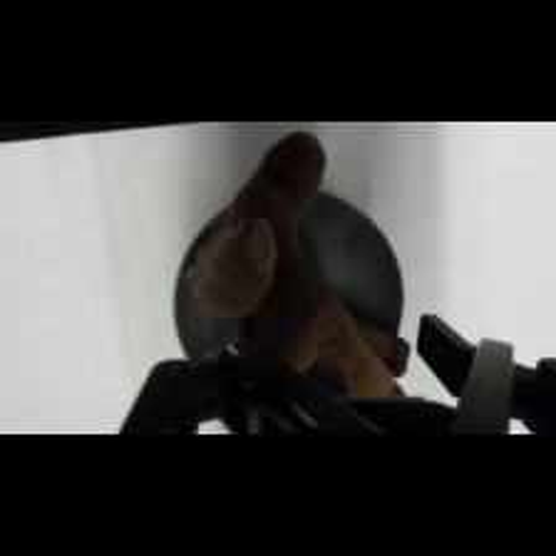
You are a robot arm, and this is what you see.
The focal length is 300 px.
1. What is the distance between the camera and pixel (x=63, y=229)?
approximately 26.4cm
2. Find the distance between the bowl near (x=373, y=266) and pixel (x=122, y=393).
approximately 25.9cm
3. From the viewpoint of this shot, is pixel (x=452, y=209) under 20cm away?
no
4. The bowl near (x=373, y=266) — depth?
approximately 25.0cm
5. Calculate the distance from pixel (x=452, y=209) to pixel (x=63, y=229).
approximately 36.3cm
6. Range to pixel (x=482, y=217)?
approximately 29.9cm
